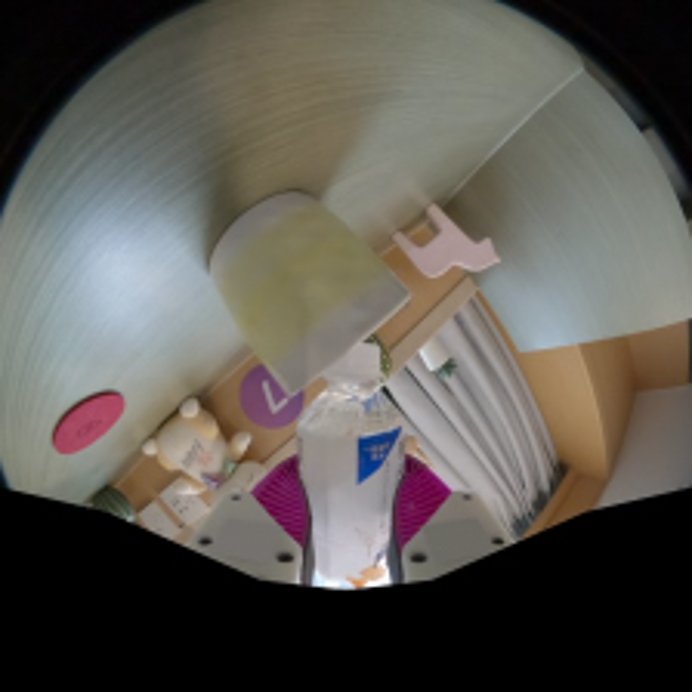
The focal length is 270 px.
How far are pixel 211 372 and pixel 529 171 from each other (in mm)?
560

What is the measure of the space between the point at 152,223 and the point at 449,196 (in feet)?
1.679

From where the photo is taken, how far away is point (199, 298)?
15.2 centimetres

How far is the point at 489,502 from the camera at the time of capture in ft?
2.944

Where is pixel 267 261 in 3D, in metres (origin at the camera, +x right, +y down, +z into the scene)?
(-0.035, -0.037, 0.110)

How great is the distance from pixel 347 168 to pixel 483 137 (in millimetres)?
233

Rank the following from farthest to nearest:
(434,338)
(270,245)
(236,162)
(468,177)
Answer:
(434,338) → (468,177) → (270,245) → (236,162)

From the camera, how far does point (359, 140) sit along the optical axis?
11.7 cm

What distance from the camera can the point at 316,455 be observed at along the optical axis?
104 millimetres

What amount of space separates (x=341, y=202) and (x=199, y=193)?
12.6cm

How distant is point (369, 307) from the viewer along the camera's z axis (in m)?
0.111

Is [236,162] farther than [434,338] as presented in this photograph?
No

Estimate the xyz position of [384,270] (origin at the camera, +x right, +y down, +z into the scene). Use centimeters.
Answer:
(1.8, -3.6, 12.5)

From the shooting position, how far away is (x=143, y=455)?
0.370 metres

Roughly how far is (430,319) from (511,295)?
0.636ft

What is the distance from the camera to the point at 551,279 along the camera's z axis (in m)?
0.380

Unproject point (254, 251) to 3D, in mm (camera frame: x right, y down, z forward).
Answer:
(-41, -42, 111)

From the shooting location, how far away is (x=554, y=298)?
1.304ft

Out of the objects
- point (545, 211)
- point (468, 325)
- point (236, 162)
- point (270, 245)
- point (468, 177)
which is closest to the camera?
point (236, 162)

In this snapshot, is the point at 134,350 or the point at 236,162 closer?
the point at 236,162

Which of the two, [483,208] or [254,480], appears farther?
[483,208]

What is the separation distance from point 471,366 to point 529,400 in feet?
1.511

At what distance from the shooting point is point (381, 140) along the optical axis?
0.130 meters
